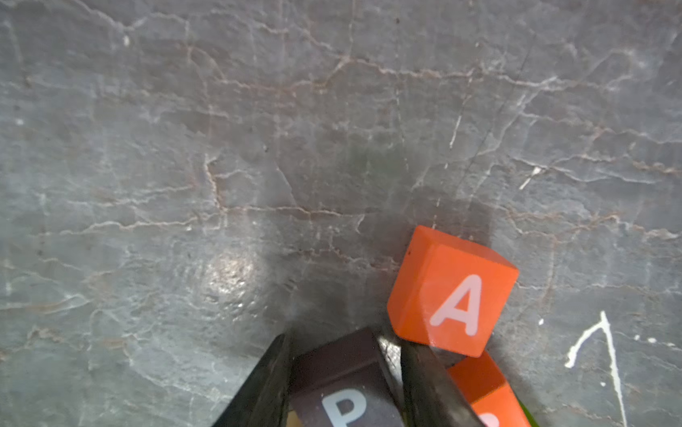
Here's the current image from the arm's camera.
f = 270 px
Prompt: Give the depth of the block at pixel 452,293 relative to the camera.
Response: 79 millimeters or so.

Prompt: Estimate how far the spot at 603,58 lies from the block at pixel 452,293 in the physical scene.
Response: Around 81 millimeters.

Prompt: How far into the scene is the spot at 480,390, counting from the camera?
Response: Its depth is about 92 millimeters.

Prompt: Kindly provide the distance between the spot at 512,419 and the spot at 553,263.
Response: ~52 millimeters

Prompt: Tell me the distance between the camera and the spot at 272,256.
Response: 89 millimeters, roughly.

Prompt: 130 millimeters: is the spot at 512,419 farther than that from the camera? (yes/no)
Response: No

